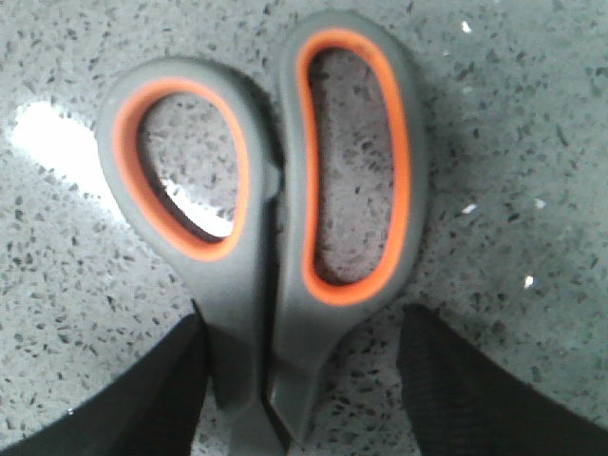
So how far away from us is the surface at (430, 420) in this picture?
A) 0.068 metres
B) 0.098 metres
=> B
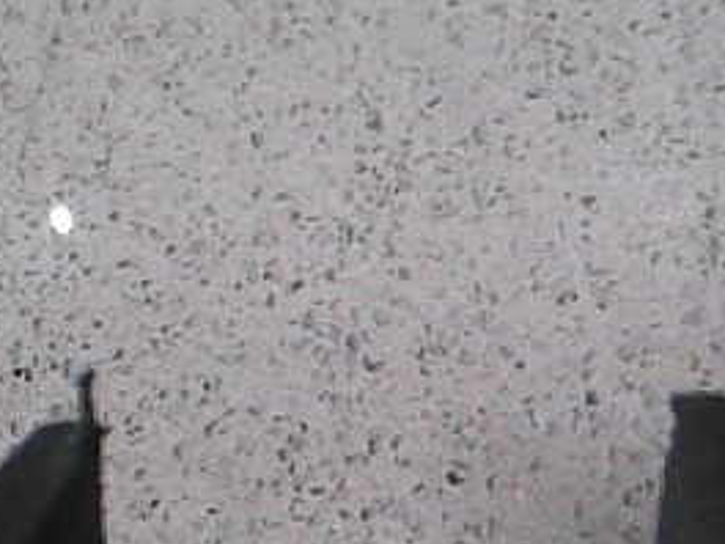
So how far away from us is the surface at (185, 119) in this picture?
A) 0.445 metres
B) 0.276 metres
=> B
